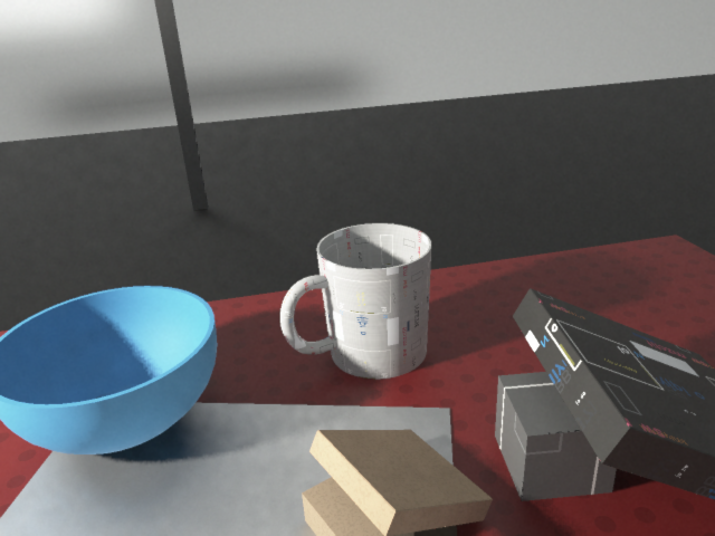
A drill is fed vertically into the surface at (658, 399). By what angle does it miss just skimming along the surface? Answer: 63°
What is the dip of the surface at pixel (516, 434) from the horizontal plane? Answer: 90°
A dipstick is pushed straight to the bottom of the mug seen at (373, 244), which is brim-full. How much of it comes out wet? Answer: 9 cm
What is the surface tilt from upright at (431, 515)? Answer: 0°
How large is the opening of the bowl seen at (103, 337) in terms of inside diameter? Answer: 14 cm
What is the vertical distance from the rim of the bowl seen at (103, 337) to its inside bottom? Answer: 7 cm
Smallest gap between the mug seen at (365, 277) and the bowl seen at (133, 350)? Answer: 5 cm
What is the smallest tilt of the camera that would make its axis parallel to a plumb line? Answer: 64°
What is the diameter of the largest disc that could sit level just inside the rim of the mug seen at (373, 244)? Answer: 8 cm
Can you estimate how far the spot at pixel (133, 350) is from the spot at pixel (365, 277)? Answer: 20 cm
